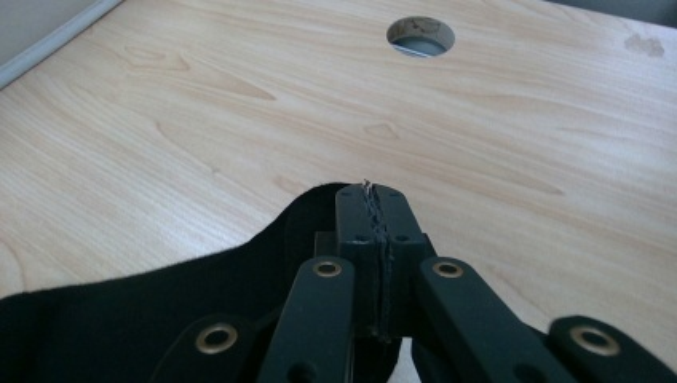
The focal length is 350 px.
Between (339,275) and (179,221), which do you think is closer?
(339,275)

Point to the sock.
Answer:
[160,310]

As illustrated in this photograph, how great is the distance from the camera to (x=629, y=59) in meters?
0.232

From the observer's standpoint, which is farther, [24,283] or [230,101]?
[230,101]

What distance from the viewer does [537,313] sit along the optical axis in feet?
0.488

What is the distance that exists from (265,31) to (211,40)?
0.136ft

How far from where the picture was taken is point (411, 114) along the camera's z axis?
0.213 m

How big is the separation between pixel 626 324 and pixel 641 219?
57 millimetres

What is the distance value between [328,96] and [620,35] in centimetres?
21.5

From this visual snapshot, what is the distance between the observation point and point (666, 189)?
17.9 cm

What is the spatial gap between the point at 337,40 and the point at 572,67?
0.161 meters

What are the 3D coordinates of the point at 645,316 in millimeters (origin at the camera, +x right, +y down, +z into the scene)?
(131, 53, 146)

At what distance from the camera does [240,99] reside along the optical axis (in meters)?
0.225

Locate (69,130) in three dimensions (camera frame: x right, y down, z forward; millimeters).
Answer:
(-169, -38, 216)

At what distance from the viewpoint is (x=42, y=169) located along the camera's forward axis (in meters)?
0.200

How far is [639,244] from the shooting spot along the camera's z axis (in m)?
0.164

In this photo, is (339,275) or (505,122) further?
(505,122)

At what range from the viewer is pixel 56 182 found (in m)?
0.195
